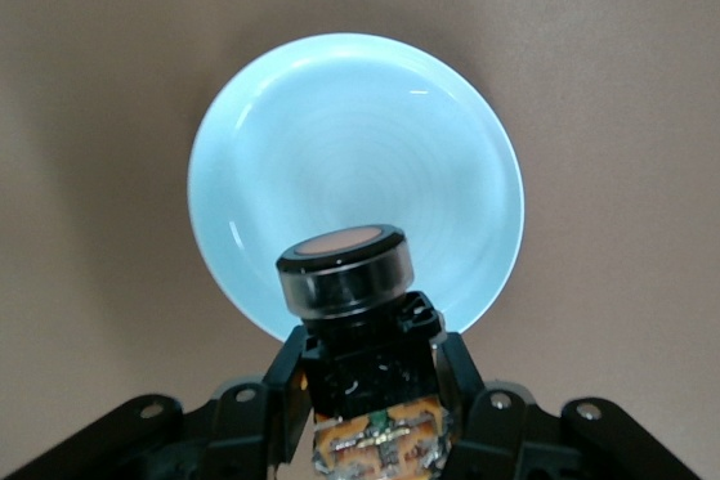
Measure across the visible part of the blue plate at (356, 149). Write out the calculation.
Real size ≈ 18.2 cm
Opposite edges: (187, 193), (521, 175)
Size in pixels = √((521 - 187)² + (193 - 175)²) = 334 px
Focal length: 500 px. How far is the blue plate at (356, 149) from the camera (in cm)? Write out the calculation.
Depth = focal length · real size / size in pixels = 500 · 18.2 / 334 = 27.2 cm
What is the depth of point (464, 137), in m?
0.261
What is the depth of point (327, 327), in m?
0.131
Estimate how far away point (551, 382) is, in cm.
29.8
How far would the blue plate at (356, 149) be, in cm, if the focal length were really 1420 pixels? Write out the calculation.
Depth = focal length · real size / size in pixels = 1420 · 18.2 / 334 = 77.4 cm
